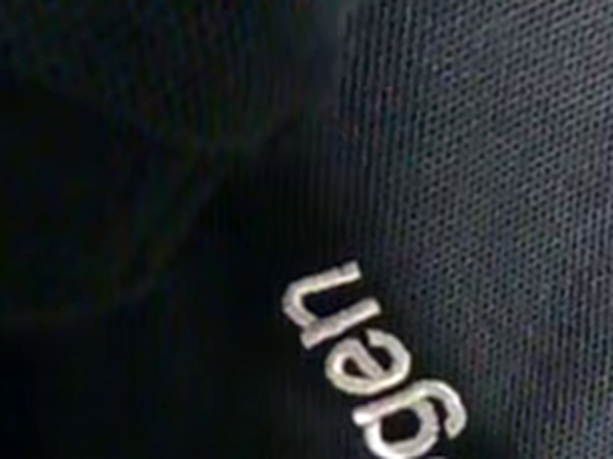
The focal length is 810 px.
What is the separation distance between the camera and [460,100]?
0.083 metres

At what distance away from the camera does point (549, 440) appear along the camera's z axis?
0.298 feet

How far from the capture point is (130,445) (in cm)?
8.4

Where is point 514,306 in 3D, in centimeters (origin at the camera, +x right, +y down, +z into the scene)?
(2.3, 0.9, 8.8)

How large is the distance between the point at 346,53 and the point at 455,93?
0.47 inches

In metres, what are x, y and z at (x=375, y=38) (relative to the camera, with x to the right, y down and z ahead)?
(0.007, -0.019, 0.080)

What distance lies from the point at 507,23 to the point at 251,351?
43mm

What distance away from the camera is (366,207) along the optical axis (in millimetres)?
84

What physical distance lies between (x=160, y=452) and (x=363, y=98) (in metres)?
0.042

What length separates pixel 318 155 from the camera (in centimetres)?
8.3

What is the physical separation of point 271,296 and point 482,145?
2.7 cm

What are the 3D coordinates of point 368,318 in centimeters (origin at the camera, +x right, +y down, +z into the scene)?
(0.7, 1.0, 8.7)

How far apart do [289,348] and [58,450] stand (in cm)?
2.5

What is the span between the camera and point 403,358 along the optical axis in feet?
0.289

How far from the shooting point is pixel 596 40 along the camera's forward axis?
0.273ft

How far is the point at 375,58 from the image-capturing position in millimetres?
81

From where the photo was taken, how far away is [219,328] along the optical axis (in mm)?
85

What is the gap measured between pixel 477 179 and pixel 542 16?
18mm
